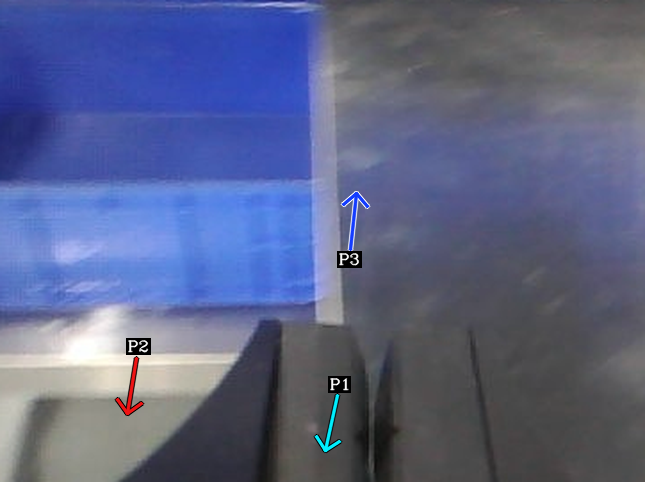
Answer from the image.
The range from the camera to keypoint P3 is 433 mm.
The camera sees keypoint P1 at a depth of 97 mm.
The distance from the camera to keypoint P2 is 1290 mm.
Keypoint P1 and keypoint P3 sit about 339 mm from each other.
